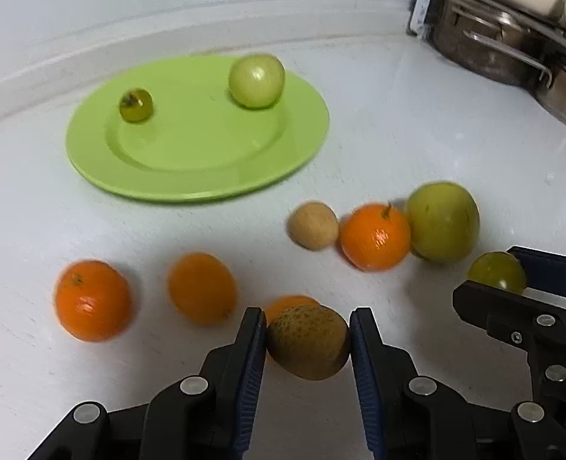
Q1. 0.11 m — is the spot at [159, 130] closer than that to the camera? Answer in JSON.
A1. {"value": false}

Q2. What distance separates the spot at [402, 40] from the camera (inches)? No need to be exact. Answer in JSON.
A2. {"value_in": 21}

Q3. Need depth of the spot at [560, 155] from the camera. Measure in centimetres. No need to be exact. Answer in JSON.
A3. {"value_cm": 35}

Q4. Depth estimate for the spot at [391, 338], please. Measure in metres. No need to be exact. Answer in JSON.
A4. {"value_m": 0.18}

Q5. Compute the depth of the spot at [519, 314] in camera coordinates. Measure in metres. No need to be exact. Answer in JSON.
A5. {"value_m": 0.11}

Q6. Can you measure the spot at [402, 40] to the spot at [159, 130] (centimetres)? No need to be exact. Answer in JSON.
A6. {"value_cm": 46}

